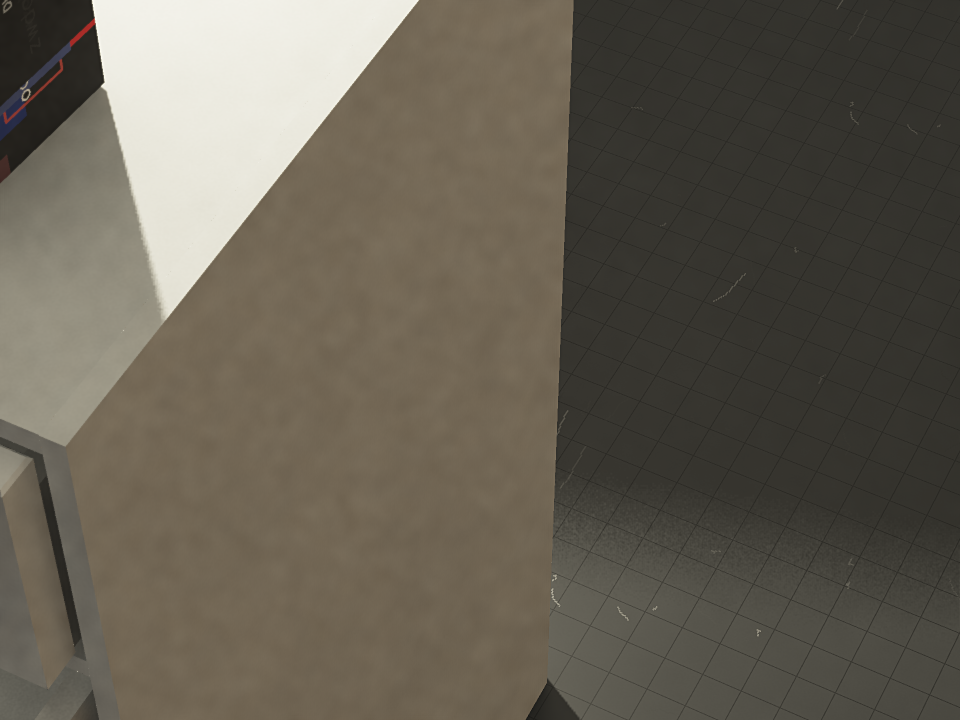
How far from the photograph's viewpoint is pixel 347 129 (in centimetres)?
60.4

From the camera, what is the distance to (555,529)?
3.466 ft

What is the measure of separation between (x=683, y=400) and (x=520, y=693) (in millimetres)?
192

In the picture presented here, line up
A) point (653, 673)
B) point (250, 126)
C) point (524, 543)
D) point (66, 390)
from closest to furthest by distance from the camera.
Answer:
point (66, 390) < point (250, 126) < point (524, 543) < point (653, 673)

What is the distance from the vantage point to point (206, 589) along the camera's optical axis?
0.625 m

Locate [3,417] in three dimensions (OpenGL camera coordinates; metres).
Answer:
(-0.103, -0.012, -0.528)

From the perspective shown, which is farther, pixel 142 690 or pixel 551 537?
pixel 551 537

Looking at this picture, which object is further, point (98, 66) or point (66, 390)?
point (98, 66)

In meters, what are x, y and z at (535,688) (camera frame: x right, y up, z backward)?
(0.022, -0.133, -0.990)

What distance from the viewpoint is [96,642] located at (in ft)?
1.901

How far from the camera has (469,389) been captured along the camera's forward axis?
769 mm

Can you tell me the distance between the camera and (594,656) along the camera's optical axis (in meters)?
1.013

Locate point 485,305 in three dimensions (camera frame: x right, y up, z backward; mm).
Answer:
(2, 17, -754)

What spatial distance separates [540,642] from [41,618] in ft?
1.402

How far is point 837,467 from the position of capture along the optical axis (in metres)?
1.079

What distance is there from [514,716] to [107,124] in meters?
0.446

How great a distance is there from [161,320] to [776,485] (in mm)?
567

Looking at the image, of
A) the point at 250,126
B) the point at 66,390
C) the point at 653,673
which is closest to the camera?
the point at 66,390

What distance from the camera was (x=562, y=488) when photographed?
1.071 meters

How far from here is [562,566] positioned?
1044mm

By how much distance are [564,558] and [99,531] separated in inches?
20.09

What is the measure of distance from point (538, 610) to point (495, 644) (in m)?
0.046
